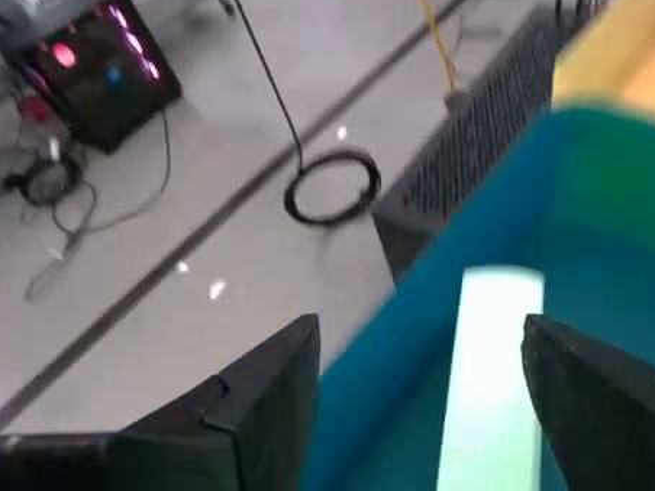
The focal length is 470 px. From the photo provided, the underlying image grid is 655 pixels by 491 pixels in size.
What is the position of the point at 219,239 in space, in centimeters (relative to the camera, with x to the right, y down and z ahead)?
(-30.8, -1.7, 139.9)

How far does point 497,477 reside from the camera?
5.33 inches

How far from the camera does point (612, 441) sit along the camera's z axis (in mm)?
67

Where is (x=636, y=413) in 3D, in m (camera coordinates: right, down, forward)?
(0.043, 0.024, 0.061)

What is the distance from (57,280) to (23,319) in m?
0.138

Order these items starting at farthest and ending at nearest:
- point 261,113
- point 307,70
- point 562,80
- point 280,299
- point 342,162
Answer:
point 307,70 > point 261,113 > point 342,162 > point 280,299 > point 562,80

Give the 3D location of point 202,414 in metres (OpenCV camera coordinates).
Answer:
(-0.016, 0.022, 0.064)

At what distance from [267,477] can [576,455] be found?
0.053m

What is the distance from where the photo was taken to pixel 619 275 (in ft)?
0.693

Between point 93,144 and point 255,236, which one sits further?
point 93,144

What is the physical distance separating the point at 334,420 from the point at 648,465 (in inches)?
4.85

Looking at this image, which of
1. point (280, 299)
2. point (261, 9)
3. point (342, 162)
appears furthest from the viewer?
point (261, 9)

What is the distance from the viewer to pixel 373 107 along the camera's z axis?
164.6cm

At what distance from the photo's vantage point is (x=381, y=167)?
144.5 centimetres

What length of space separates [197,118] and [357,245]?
0.979m

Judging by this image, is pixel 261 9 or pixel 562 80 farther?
pixel 261 9

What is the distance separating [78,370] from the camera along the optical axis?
1249mm

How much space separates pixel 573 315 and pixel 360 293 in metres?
0.935

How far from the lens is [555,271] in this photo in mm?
223

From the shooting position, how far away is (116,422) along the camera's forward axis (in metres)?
1.124

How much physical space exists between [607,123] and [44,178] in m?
2.005

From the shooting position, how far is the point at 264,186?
1.492 m
